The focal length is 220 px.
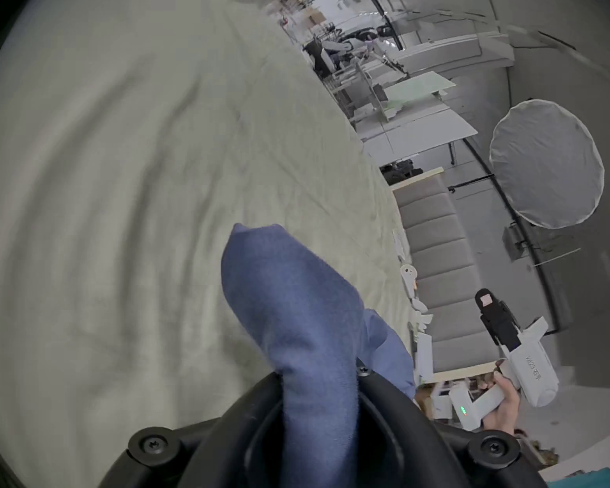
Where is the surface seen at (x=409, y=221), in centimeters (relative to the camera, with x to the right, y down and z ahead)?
(60.3, -13.5, 118.8)

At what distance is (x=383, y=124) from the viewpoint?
11.139ft

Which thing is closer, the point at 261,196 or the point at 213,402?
the point at 213,402

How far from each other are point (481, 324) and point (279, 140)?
1092 mm

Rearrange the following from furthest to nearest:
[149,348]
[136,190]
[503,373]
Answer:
[503,373] → [136,190] → [149,348]

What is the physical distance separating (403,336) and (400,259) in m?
0.371

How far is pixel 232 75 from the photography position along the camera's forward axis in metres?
0.246

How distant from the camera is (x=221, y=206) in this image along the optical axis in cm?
18.7

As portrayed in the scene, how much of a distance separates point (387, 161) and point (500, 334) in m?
2.985

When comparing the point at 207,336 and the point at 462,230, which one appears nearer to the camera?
the point at 207,336

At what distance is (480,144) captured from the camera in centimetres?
563.3

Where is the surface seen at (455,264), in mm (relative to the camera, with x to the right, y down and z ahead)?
(748, 94, 939)

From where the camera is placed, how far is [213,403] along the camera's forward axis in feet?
0.395

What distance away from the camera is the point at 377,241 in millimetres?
635

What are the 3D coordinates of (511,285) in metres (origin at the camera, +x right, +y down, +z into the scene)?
(5.616, 1.021, 4.225)

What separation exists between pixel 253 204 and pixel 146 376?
17.9 centimetres

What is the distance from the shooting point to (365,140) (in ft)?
11.329

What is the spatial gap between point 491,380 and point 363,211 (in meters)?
0.501

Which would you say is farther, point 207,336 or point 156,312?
point 207,336

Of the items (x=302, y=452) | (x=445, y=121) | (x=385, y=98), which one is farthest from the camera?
(x=385, y=98)

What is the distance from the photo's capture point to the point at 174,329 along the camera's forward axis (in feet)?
0.398

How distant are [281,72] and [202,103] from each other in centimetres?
33.9

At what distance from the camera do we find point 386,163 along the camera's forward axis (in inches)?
109.72
